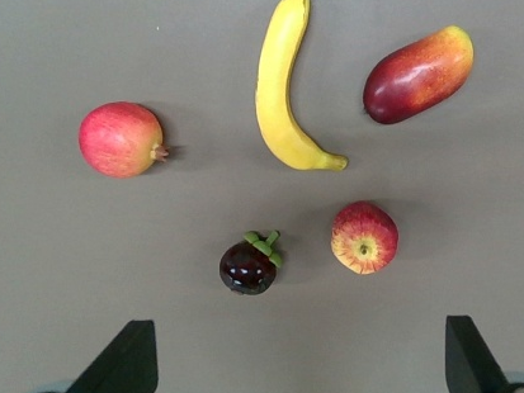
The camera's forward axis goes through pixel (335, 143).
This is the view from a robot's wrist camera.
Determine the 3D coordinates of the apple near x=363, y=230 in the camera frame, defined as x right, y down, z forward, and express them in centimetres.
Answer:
(2.9, 8.9, 50.8)
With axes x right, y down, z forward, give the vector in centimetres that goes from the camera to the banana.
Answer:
(-4.9, -0.2, 50.3)
